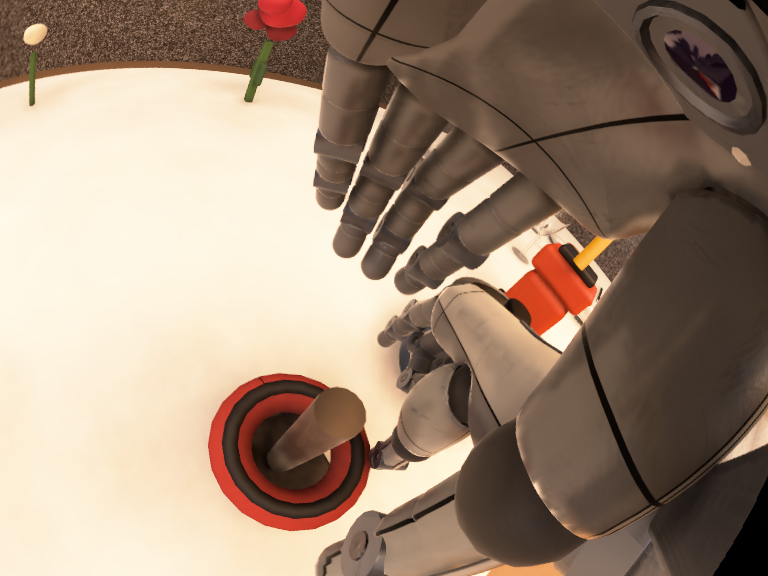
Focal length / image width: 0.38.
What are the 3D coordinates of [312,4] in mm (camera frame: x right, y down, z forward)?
(-1155, -4578, 3009)

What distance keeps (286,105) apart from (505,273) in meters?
0.763

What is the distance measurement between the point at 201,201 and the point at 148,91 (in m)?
0.532

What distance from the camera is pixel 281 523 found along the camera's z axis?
0.363 feet

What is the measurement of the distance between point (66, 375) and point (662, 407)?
313 millimetres

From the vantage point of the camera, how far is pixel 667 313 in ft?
0.054

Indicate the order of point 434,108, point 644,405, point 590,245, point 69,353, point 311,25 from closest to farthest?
point 644,405, point 434,108, point 69,353, point 590,245, point 311,25

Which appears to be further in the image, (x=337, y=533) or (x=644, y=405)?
(x=337, y=533)

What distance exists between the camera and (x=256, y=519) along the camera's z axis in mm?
109

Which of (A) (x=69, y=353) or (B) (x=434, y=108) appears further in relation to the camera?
(A) (x=69, y=353)

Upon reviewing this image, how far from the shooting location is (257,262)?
0.313 m

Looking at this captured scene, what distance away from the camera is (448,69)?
3.4 cm

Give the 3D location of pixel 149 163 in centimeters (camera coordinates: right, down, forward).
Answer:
(-35.9, -19.1, 31.5)

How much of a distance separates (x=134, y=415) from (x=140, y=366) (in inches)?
1.70

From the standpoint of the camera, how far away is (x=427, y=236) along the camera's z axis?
0.551 m

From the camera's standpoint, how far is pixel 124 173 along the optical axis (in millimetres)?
279

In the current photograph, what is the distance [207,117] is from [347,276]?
19.62 inches

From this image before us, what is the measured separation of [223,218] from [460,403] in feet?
1.169

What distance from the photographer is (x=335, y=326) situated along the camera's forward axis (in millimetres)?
312

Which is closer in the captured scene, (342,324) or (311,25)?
(342,324)

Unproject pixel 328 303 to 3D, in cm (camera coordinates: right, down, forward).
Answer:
(-6.3, 1.8, 32.8)

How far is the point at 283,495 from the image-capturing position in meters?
0.121

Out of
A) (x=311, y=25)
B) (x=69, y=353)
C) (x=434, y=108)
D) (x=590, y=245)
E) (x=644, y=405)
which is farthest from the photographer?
(x=311, y=25)
